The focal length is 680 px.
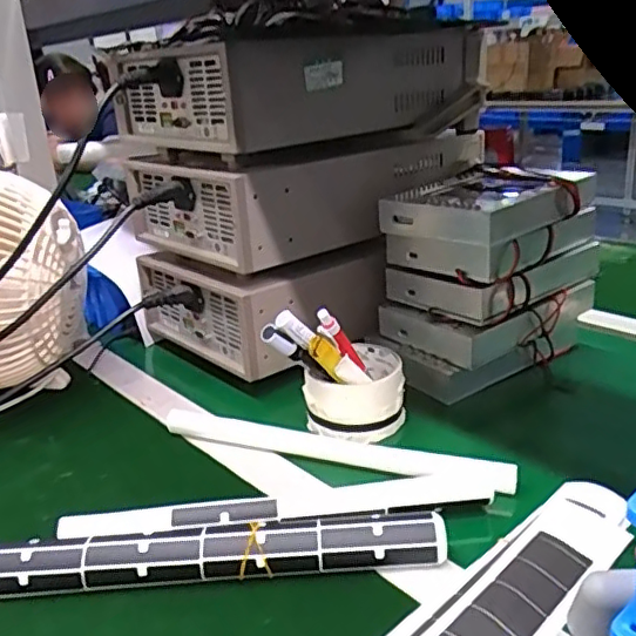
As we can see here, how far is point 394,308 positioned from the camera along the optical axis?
0.695 meters

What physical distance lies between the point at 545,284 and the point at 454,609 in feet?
1.219

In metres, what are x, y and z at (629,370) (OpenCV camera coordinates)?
(0.331, 0.056, 0.721)

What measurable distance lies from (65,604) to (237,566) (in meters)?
0.108

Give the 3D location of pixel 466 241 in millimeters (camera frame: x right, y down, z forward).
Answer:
(133, -69, 607)

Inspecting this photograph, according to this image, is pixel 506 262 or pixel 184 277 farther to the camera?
pixel 184 277

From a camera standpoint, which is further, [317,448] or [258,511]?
[317,448]

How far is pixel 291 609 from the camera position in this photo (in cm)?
40.2

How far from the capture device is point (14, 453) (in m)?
0.593

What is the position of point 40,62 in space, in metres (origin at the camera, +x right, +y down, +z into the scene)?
(-0.917, -0.843, 2.240)

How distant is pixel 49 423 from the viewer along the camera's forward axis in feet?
2.127

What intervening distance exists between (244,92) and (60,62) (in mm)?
1956

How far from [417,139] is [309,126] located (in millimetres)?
138

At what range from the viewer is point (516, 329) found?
0.641 metres

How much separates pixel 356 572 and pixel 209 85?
0.426 meters

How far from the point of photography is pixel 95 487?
52.5cm

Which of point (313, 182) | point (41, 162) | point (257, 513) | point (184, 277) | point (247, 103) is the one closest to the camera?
point (257, 513)

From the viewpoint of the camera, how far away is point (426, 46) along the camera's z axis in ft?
2.256

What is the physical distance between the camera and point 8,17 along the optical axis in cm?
72.5

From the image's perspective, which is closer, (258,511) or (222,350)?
(258,511)

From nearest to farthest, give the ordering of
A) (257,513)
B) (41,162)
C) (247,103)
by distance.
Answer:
(257,513) → (247,103) → (41,162)

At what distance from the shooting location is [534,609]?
0.383 m

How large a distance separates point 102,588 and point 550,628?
26.6 cm
